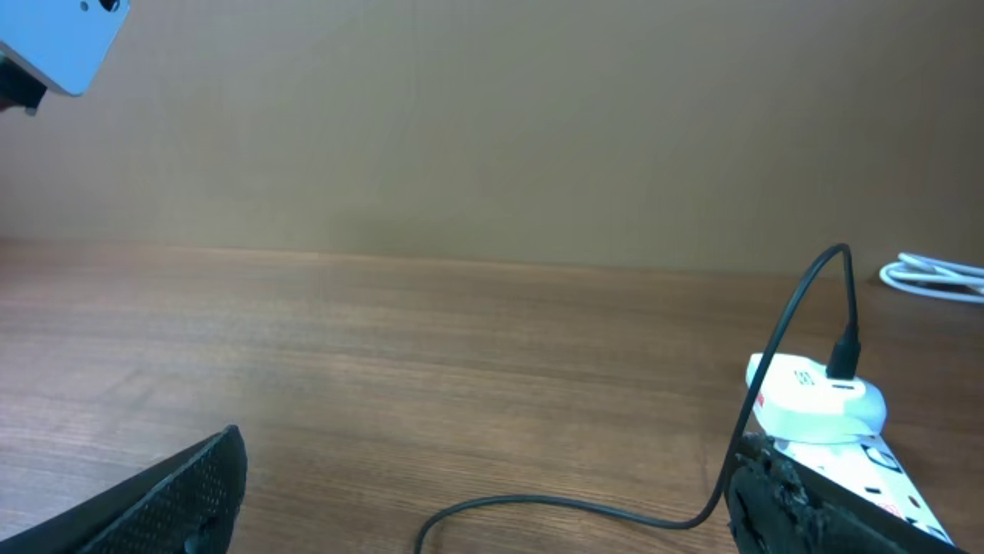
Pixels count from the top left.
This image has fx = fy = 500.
[INFO] the socket @ (x=874, y=471) vert. offset from the gripper's centerline, wrist cam: down by 15.8 cm
[INFO] the socket @ (x=874, y=471) ahead of fingertips along the gripper's axis: 15.0 cm
[INFO] left or right from the gripper to the socket @ (x=874, y=471): right
